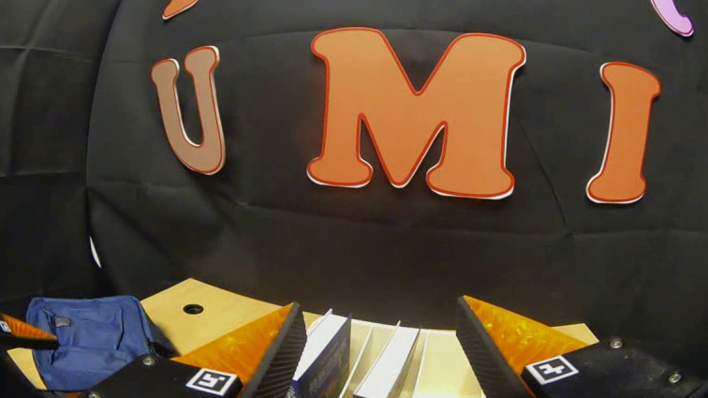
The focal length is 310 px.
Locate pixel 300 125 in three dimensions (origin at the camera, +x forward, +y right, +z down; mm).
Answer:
(513, -97, -148)

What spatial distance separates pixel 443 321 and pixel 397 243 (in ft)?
0.834

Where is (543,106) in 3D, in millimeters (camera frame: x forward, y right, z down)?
(384, 300, -160)

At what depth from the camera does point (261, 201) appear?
592 millimetres

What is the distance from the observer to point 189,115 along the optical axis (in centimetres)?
55.7

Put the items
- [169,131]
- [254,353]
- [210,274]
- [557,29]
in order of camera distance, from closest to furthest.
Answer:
[254,353] < [557,29] < [169,131] < [210,274]

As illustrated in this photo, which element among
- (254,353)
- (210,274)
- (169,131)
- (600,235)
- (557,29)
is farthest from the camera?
(210,274)

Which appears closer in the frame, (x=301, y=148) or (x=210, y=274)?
(x=301, y=148)

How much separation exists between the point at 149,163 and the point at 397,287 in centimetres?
67.2

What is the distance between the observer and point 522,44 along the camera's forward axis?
0.362 metres

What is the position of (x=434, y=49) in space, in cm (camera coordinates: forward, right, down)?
(40.8, 12.6, -26.7)

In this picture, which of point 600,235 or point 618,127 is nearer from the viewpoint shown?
point 618,127

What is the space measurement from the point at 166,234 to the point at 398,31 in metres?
0.757

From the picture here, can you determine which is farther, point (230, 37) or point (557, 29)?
point (230, 37)

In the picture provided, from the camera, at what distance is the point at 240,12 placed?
1.613ft

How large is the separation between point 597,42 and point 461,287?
23.24 inches

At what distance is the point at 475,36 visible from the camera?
377 mm

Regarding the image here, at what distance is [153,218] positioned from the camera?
664 mm

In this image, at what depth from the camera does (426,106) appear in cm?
43.5

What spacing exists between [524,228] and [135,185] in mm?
893

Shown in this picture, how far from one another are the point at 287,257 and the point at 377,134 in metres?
0.359

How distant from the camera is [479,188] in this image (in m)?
0.458

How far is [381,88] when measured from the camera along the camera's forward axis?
44.6 cm
